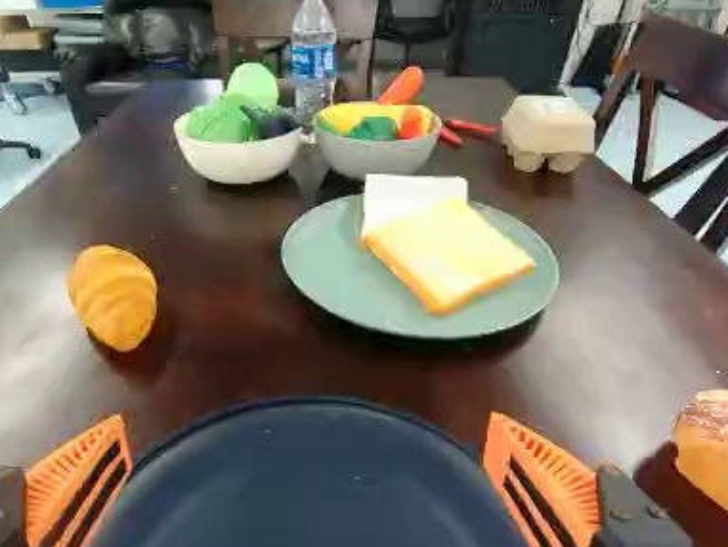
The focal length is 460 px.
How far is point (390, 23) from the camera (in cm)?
309.0
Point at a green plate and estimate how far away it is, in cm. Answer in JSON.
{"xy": [327, 270], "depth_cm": 43.3}
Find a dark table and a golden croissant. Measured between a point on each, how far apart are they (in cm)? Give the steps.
Dark table: at (232, 368), depth ≈ 34.8 cm
Golden croissant: at (115, 299), depth ≈ 35.8 cm
Gap across the image ≈ 10.7 cm
Depth gap = 35.8 - 34.8 = 1.0 cm
Total distance = √(gap across the image² + depth gap²) = √(10.7² + 1.0²) = 10.7 cm
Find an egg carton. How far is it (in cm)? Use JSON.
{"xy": [549, 131], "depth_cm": 58.7}
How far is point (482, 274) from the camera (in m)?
0.399
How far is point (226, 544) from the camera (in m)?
0.243
